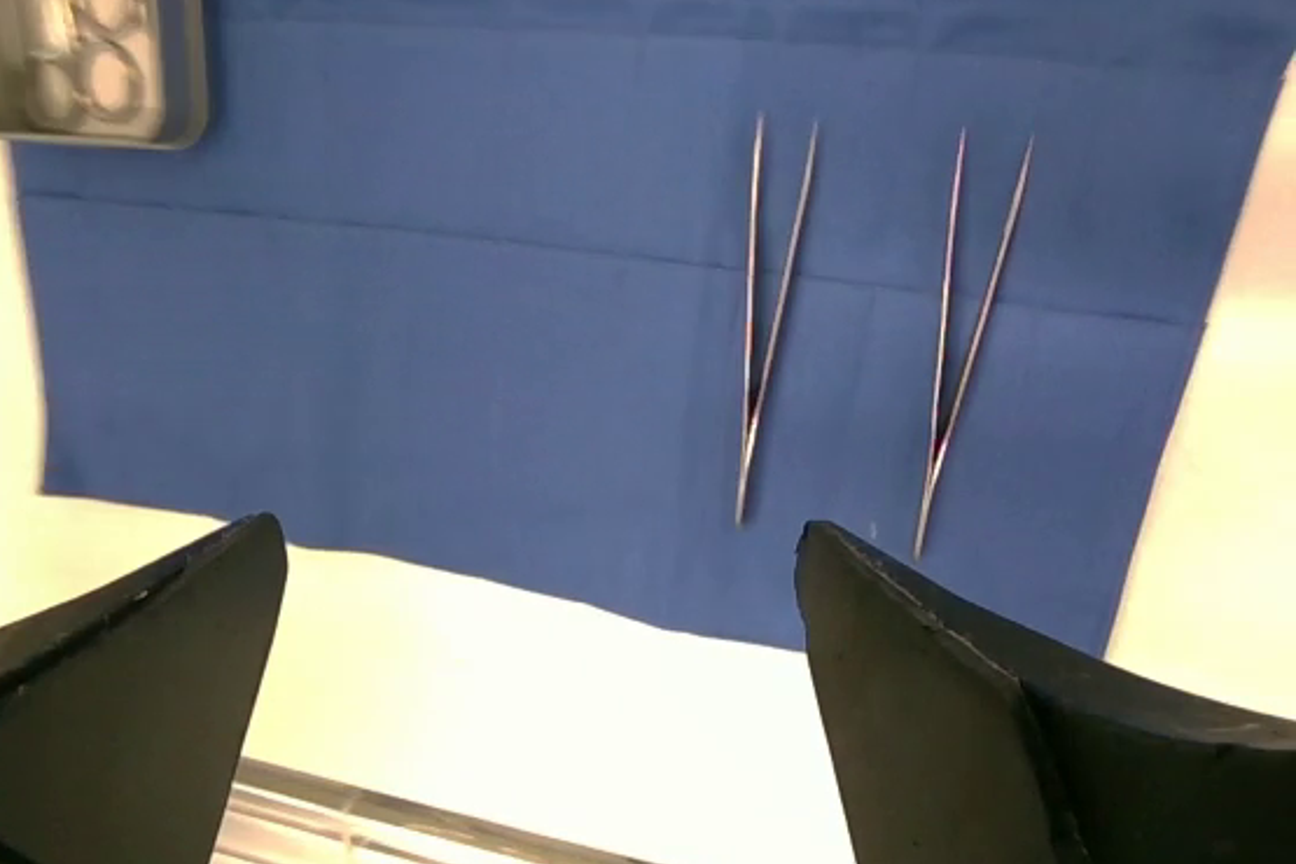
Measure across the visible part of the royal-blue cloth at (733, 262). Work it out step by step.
True size ≈ 41.5 cm
Opposite edges: (29, 262), (1220, 262)
Size in pixels = 1220 - 29 = 1191 px
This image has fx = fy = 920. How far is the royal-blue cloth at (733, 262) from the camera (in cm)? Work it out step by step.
Depth = focal length * true size / size in pixels = 920 * 41.5 / 1191 = 32.1 cm
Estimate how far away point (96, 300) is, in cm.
36.6
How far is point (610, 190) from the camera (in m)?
0.292
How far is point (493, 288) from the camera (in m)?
0.314
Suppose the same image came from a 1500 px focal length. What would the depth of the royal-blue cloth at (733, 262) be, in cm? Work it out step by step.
Depth = focal length * true size / size in pixels = 1500 * 41.5 / 1191 = 52.3 cm
